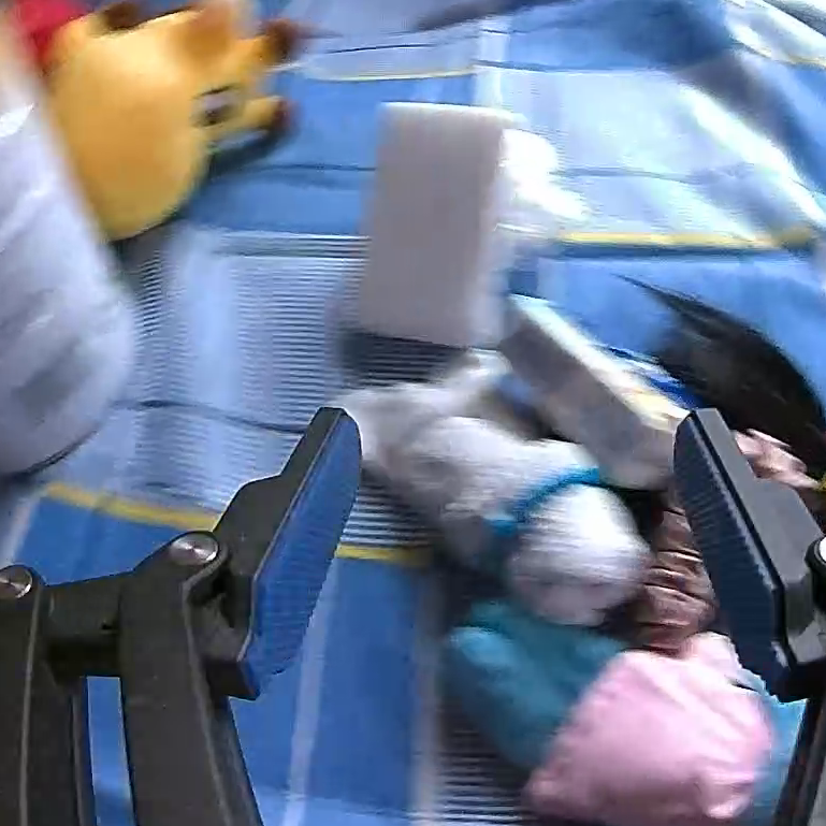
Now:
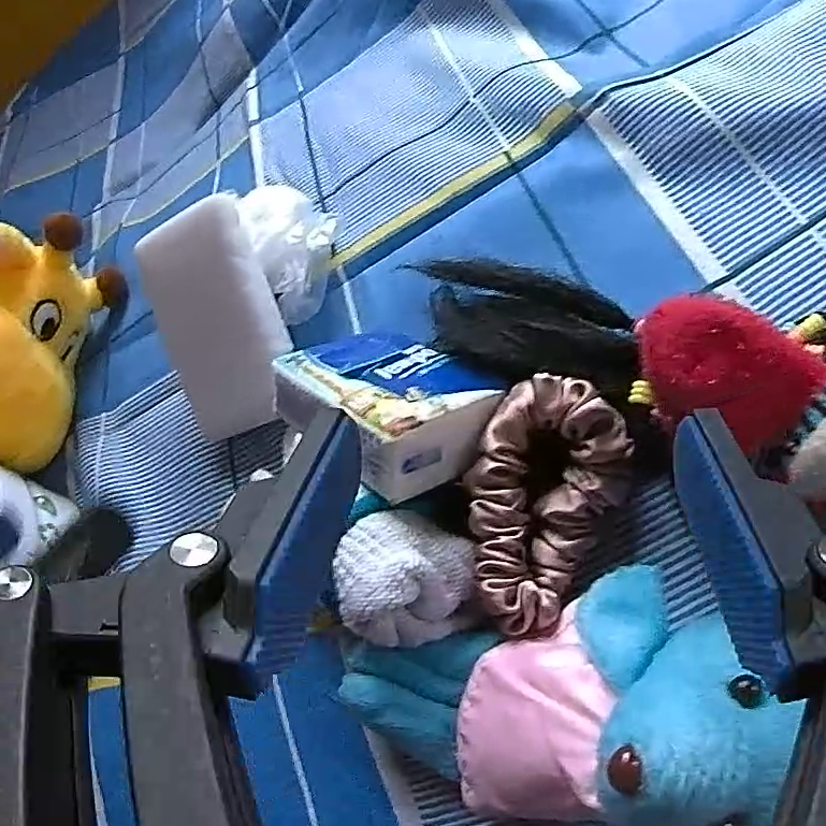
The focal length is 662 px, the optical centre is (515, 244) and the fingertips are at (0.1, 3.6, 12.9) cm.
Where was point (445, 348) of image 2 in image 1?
[674, 370]
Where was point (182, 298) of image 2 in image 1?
[415, 182]
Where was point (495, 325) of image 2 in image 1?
[739, 375]
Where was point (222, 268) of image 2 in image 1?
[475, 181]
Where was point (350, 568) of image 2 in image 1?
[557, 527]
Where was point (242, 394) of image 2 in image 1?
[429, 304]
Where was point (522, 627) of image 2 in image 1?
[670, 642]
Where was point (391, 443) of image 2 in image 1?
[648, 430]
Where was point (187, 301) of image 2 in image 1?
[420, 188]
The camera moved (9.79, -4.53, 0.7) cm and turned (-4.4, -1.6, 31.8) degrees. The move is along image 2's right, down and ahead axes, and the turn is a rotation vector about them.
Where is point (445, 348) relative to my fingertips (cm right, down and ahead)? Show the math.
Same point in image 1: (674, 370)
Lens distortion: small
With the camera's turn undone = (674, 370) rotated by (4.4, 1.6, -31.8) degrees = (721, 214)
Shift in x = 721 − 445 = 276 px
Pixels from centre = 721 − 515 = 206 px
Depth = (focal length × move right − pixels from centre × move ahead) ÷ shift = (662 × 9.79 − 206 × 0.7) ÷ 276 = (6480.98 − 144.2) ÷ 276 = 6336.78 ÷ 276 = 23.0 cm
Right of the camera = (x − centre x) × depth ÷ focal length = (445 − 515) × 23.0 ÷ 662 = -2.4 cm
Down from the camera = (y − centre y) × depth ÷ focal length = (348 − 244) × 23.0 ÷ 662 = 3.6 cm
From the fingertips = (right, down, depth) − fingertips = (-2.4, 3.6, 23.0) − (0.1, 3.6, 12.9) = (-2.5, 0.0, 10.1) cm
If I closed now, would that point be between the fingertips? no
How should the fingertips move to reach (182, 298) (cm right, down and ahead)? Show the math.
Same point in image 1: (415, 182)
Lens distortion: too large to triangulate
Estimated depth ≈ 25.9 cm
Right of the camera ≈ -14.4 cm
Down from the camera ≈ 2.3 cm
From the fingertips = (right, down, depth) − fingertips = (-14.4, 2.3, 25.9) − (0.1, 3.6, 12.9) = (-14.5, -1.3, 13.0) cm
If I closed now, would that point be between the fingertips? no
